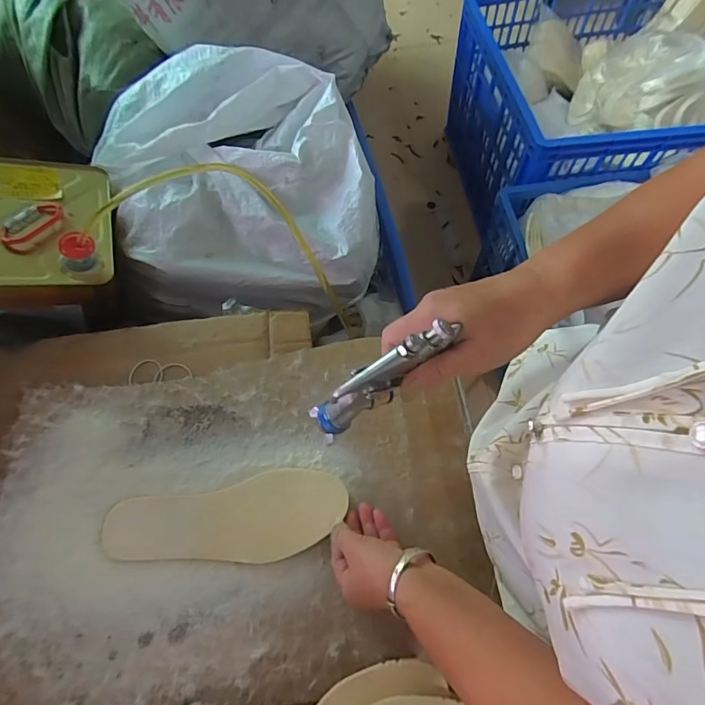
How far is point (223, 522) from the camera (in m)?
0.494
